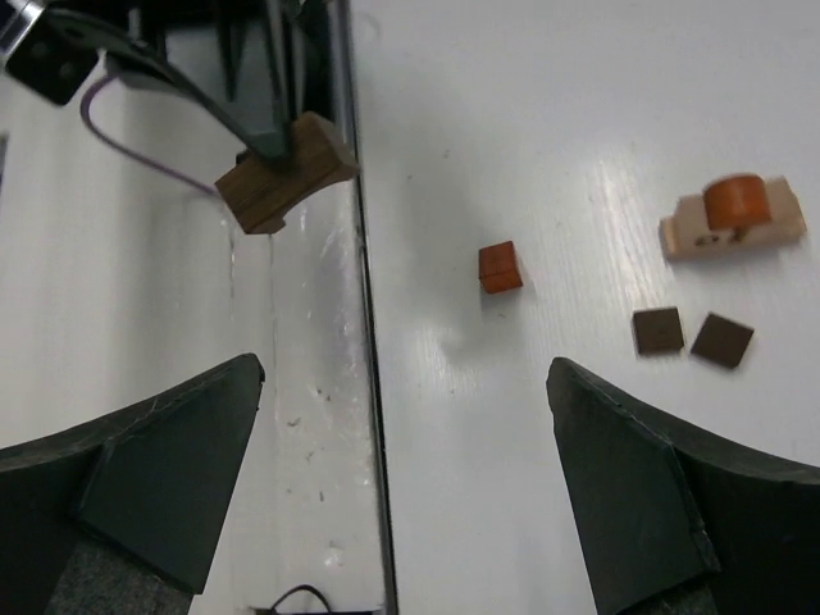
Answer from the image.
Input: If every pixel's y is replaced by the image height minus y, which side of the dark brown block at pixel (721, 342) does the reddish-brown block at pixel (500, 274) land on, left or right?
Output: Left.
Input: If the picture were rotated 90 degrees to the right, would the dark brown block at pixel (721, 342) sit above or below the reddish-brown block at pixel (500, 274)?
Output: Below.
